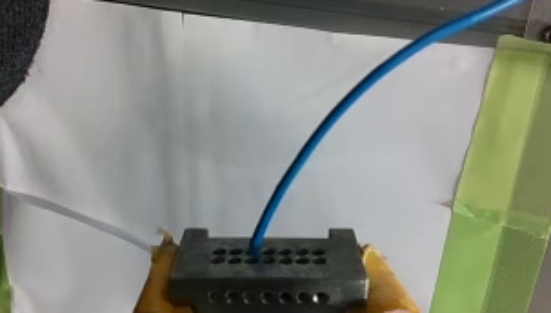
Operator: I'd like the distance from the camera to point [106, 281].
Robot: Somewhere near 45.9 centimetres.
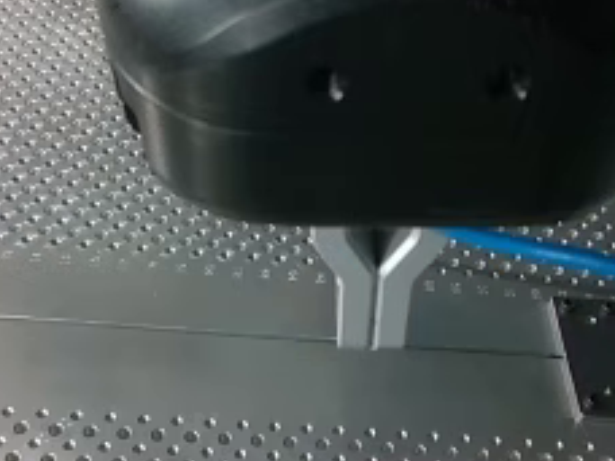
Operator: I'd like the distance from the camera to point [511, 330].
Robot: Somewhere near 57.5 centimetres.
